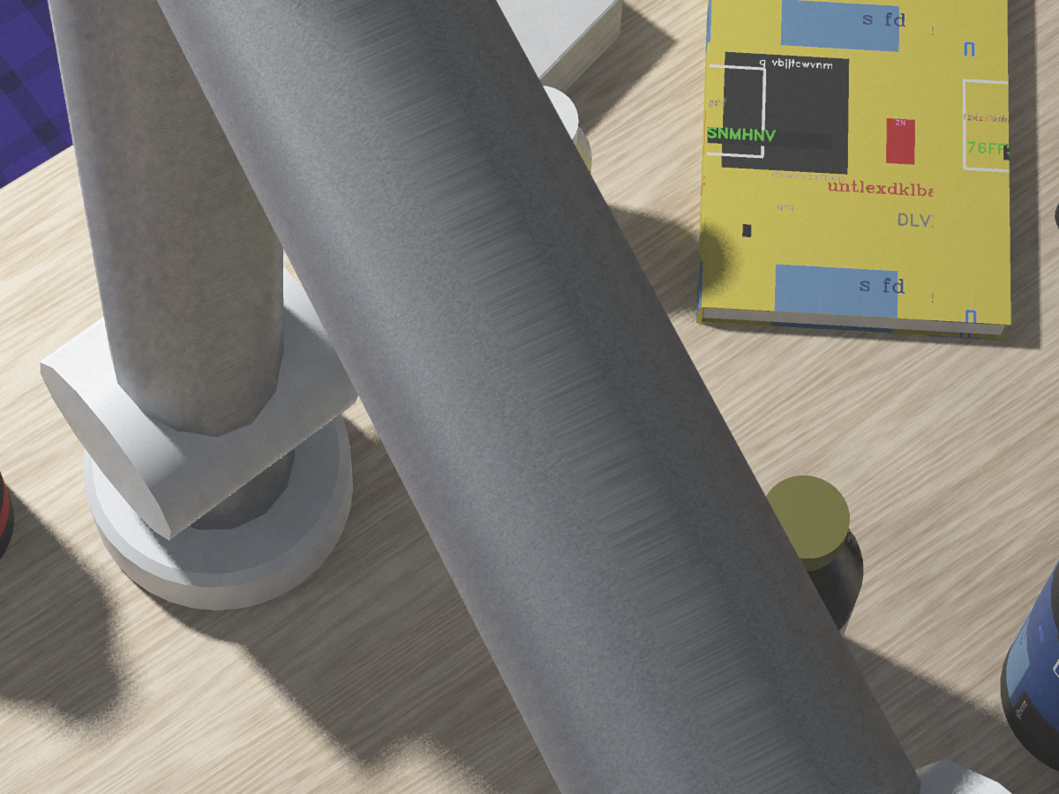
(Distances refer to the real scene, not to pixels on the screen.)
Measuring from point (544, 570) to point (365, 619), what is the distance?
24.18 inches

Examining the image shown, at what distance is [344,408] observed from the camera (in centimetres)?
105.9

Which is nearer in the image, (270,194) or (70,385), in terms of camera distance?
(270,194)

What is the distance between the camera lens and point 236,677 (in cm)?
112.0

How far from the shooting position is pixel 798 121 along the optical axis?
1202 millimetres

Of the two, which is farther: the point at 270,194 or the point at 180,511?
the point at 180,511

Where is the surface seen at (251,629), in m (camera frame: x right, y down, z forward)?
(-0.108, 0.091, 1.128)

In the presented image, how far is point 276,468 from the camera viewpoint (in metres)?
1.087

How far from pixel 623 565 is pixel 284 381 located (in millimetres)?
517

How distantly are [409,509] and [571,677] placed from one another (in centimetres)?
63.0

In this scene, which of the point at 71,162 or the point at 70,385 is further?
the point at 71,162

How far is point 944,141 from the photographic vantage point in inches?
47.24

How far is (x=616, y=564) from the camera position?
1.700 feet

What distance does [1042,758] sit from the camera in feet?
3.639

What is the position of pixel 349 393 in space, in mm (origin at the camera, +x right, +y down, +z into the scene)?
(-65, -1, 1046)

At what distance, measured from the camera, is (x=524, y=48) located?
119.1 centimetres

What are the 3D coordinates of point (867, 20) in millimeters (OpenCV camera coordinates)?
(143, -159, 1222)

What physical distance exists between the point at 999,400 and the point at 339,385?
291 mm

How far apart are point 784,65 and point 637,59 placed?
0.064m

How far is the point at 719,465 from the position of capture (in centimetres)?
53.2

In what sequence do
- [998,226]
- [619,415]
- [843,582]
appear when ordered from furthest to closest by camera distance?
1. [998,226]
2. [843,582]
3. [619,415]

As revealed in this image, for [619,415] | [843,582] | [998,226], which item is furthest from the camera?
[998,226]

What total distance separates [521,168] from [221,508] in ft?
1.843
